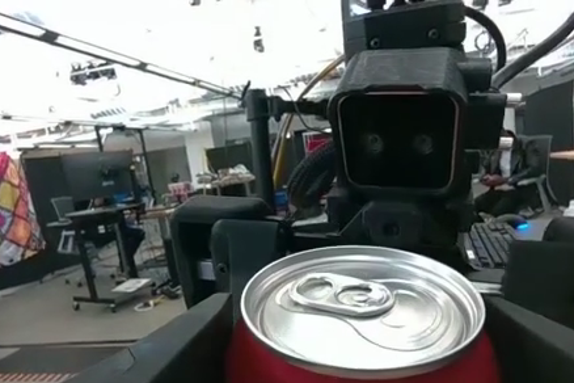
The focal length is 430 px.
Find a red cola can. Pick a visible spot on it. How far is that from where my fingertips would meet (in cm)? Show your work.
Where the fingertips would meet: at (359, 314), depth ≈ 11.0 cm
Red cola can: at (363, 375), depth ≈ 7.4 cm
Ahead = object depth - fingertip depth = 7.4 - 11.0 = -3.6 cm
Right of the fingertips ≈ -0.2 cm
Down from the fingertips ≈ 0.5 cm
Straight-line distance = √(ahead² + right² + down²) = √((-3.6)² + (-0.2)² + 0.5²) = 3.6 cm
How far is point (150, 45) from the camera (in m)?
4.242
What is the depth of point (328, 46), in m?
4.951
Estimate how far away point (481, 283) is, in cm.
15.5
